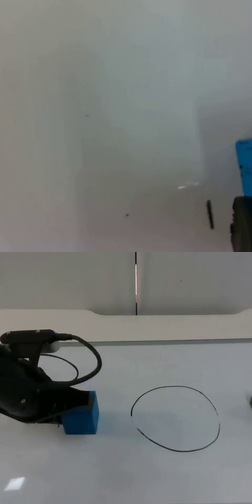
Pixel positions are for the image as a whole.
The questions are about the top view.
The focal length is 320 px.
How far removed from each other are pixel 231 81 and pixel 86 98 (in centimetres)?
6.7

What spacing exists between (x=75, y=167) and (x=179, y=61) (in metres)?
0.067

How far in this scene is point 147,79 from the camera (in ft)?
0.476

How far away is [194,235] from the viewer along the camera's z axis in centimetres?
14.0

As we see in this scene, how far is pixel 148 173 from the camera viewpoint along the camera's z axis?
0.460ft

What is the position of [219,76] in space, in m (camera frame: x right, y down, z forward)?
(0.043, -0.023, 0.149)

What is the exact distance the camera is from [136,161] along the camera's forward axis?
140 mm

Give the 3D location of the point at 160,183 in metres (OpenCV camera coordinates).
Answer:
(0.015, 0.025, 0.140)

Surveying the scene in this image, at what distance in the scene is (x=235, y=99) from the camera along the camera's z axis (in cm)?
14.9

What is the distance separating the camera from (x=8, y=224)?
0.131 metres

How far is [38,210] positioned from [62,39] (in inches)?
2.90

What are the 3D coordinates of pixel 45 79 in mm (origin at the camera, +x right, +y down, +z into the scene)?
(-35, -20, 139)

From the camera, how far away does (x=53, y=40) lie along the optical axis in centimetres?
14.2

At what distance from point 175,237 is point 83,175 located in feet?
0.156

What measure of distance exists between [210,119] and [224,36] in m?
0.039

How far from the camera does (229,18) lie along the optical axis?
0.503 feet

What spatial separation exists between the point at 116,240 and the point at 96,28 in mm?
93

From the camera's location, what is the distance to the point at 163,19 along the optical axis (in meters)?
0.149
